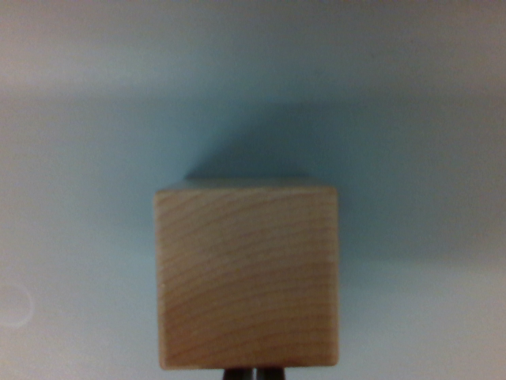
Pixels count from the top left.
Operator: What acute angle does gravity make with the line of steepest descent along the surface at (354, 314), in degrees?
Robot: 90
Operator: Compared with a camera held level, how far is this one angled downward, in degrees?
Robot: 84
